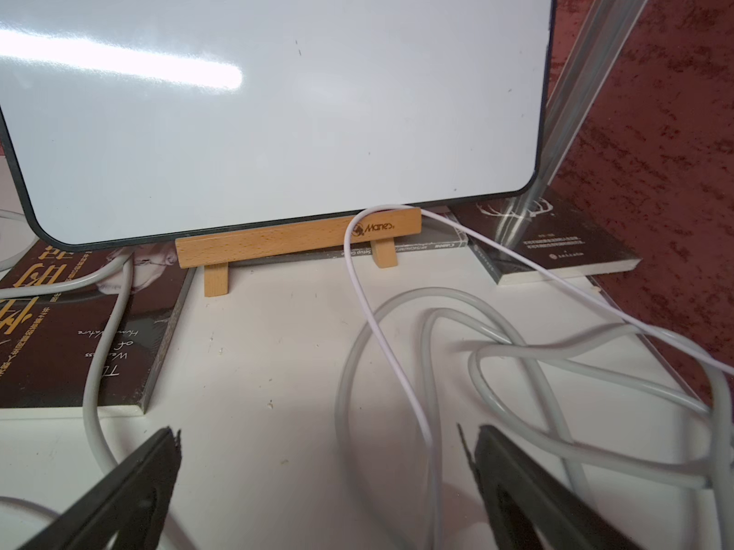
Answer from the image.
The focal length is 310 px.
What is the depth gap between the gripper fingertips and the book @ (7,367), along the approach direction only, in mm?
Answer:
88 millimeters
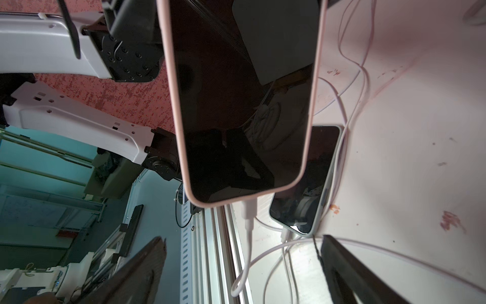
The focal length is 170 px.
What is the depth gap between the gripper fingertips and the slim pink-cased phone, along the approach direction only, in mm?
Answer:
14 millimeters
